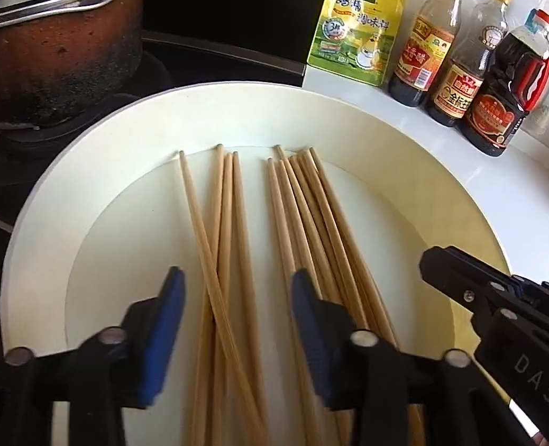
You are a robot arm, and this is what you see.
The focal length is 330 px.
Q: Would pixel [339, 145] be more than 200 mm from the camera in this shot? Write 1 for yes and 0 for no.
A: 1
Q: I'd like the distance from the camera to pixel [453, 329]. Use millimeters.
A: approximately 208 mm
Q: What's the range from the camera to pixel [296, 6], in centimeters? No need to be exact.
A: approximately 36 cm
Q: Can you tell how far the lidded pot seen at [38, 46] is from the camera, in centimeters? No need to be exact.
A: approximately 13 cm
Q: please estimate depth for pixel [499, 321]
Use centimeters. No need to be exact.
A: approximately 9 cm
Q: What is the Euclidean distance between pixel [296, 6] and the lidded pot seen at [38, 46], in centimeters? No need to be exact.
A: approximately 34 cm
